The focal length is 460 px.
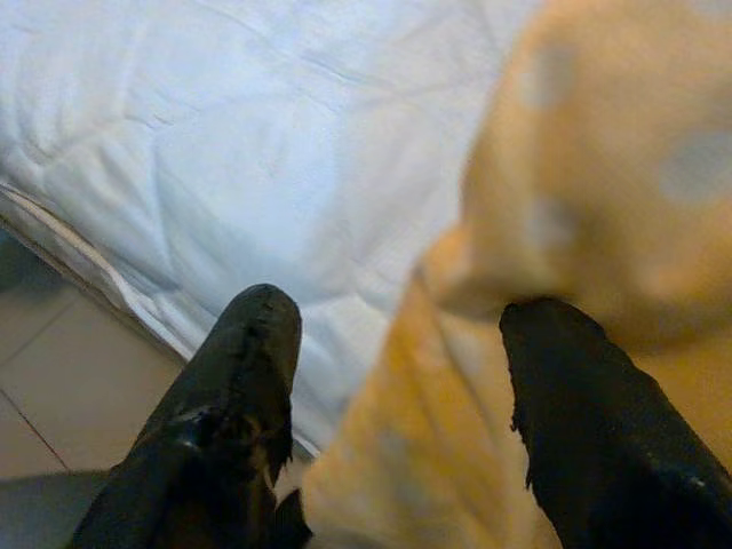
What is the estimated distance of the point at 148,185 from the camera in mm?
257

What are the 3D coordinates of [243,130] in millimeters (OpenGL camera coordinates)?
(-63, 72, -240)

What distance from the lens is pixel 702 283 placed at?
2.75 inches

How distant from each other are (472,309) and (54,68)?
34.5 centimetres

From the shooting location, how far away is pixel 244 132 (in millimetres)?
240

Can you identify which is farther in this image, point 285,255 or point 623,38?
point 285,255

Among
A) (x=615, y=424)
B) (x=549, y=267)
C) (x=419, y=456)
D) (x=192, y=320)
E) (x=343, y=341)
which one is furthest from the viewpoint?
(x=192, y=320)

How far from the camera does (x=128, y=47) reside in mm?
300

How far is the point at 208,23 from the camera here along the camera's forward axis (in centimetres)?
29.2

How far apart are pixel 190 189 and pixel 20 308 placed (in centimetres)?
88.5

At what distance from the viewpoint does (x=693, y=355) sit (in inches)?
3.10

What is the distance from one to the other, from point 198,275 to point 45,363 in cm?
79.8

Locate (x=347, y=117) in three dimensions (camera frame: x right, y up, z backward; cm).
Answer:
(-0.8, 7.4, -22.5)

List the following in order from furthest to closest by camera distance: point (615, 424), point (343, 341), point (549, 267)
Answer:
point (343, 341) → point (549, 267) → point (615, 424)

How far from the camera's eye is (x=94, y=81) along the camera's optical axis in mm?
295

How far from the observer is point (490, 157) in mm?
84

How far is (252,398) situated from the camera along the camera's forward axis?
0.067m

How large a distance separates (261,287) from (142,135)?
21.4 centimetres

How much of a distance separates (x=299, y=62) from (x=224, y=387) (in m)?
0.230

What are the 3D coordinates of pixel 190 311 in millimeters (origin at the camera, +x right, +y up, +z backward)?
(-98, -24, -259)

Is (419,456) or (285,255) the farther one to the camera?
(285,255)

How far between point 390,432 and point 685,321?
106 millimetres

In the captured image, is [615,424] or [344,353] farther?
[344,353]
